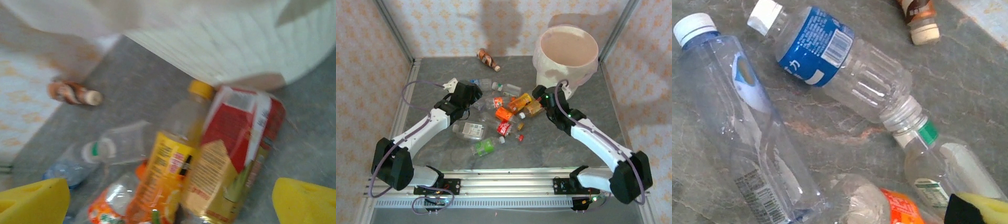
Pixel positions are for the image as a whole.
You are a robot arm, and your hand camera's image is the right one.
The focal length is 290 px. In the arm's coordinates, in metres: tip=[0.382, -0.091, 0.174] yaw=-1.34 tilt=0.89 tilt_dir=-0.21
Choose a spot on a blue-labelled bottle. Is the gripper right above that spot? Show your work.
Blue-labelled bottle: pixel (831, 59)
Where the gripper would land: (710, 204)
Error right in the image ≈ 0.081 m
Error up in the image ≈ 0.116 m
Image right, in the arm's axes = (cos(yaw), sin(yaw)) = (cos(-1.34), sin(-1.34)) = (0.229, -0.973)
Image up, in the arm's axes = (-sin(yaw), cos(yaw)) = (0.973, 0.229)
Move = error right * image right + error up * image up = 0.081 * (0.229, -0.973) + 0.116 * (0.973, 0.229) = (0.131, -0.052) m
Target = tip + move = (0.382, -0.091) + (0.131, -0.052) = (0.513, -0.143) m
Length of the move = sqrt(0.131^2 + (-0.052)^2) = 0.141 m
Lined up (within 0.02 m)? 0.141 >= 0.02, so no
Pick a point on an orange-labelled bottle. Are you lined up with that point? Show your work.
Orange-labelled bottle: pixel (883, 220)
Where the gripper would land: (710, 204)
Error right in the image ≈ 0.121 m
Error up in the image ≈ -0.013 m
Image right, in the arm's axes = (cos(yaw), sin(yaw)) = (cos(-1.34), sin(-1.34)) = (0.229, -0.973)
Image up, in the arm's axes = (-sin(yaw), cos(yaw)) = (0.973, 0.229)
Move = error right * image right + error up * image up = 0.121 * (0.229, -0.973) + (-0.013) * (0.973, 0.229) = (0.015, -0.121) m
Target = tip + move = (0.382, -0.091) + (0.015, -0.121) = (0.397, -0.212) m
Length of the move = sqrt(0.015^2 + (-0.121)^2) = 0.122 m
Lined up (within 0.02 m)? 0.122 >= 0.02, so no
